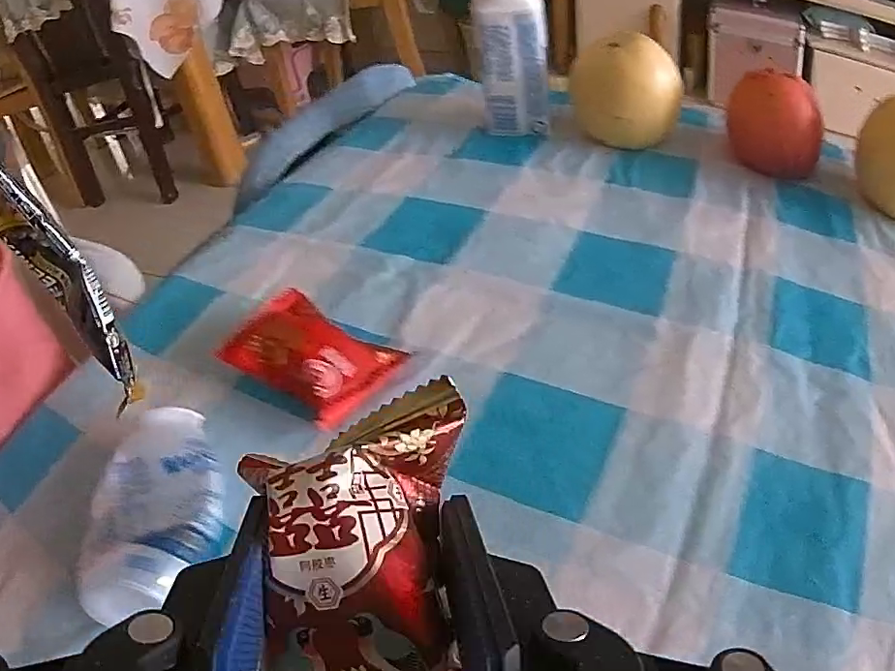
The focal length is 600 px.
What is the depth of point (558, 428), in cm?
22.5
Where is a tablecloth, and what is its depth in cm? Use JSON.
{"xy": [702, 403], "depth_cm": 21.6}
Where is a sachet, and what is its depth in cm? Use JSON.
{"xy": [53, 267], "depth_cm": 19.4}
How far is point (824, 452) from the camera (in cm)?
18.4
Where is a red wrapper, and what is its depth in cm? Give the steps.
Location: (310, 359)
Opposite edges: (285, 395), (333, 321)
Size in the image = sqrt((333 - 285)**2 + (395 - 321)**2) = 88 px
Real size ~ 3.8 cm
Depth = focal length * real size / size in the image = 600 * 3.8 / 88 = 25.9 cm
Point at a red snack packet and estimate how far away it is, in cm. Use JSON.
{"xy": [354, 577], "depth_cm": 10.1}
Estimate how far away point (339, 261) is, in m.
0.33
